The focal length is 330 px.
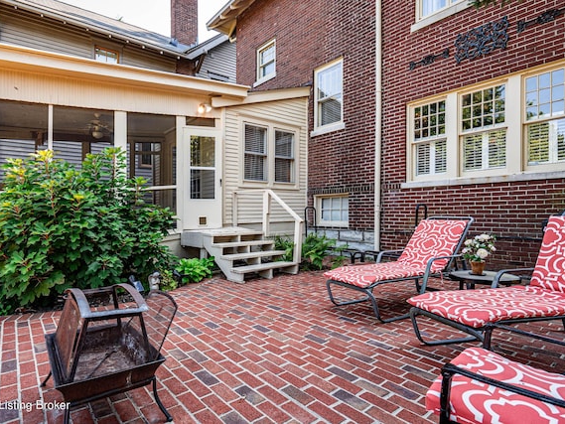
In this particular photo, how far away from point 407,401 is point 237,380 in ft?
3.57

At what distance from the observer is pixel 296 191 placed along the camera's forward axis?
8470 millimetres

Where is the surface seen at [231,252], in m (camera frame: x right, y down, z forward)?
(-0.94, 0.75, 6.14)

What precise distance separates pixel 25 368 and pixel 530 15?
23.6ft

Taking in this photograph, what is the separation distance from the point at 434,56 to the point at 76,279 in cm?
661

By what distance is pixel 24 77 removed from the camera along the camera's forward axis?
17.3 feet

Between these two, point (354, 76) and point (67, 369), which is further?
point (354, 76)

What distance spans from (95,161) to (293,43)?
6501 mm

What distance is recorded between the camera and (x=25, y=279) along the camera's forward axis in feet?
11.3

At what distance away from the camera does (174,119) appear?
21.7 feet

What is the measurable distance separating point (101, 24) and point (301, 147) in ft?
23.7

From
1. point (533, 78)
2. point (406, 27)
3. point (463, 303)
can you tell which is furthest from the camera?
point (406, 27)

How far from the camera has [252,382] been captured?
2.26 m

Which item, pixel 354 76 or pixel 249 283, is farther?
pixel 354 76

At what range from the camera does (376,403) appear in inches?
79.1

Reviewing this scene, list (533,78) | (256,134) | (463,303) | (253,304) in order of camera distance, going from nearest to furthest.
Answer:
(463,303)
(253,304)
(533,78)
(256,134)

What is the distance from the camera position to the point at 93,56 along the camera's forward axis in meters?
9.79

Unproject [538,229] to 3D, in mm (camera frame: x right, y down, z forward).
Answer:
(3614, 253, 4784)

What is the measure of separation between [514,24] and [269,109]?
4.73 metres

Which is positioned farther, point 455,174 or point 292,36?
point 292,36

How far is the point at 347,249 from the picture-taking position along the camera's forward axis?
6887mm

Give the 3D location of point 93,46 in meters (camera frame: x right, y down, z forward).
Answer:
(-5.62, -4.93, 9.81)

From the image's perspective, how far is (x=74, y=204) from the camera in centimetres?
392
